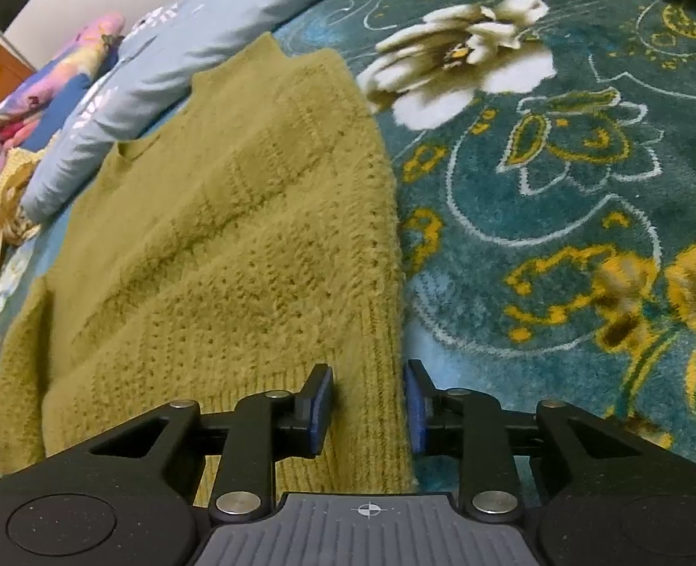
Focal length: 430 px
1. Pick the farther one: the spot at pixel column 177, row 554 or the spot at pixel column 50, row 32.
the spot at pixel column 50, row 32
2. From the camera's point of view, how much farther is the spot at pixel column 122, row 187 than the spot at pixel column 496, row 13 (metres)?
about 0.203 metres
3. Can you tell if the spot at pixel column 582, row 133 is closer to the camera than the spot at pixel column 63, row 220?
yes
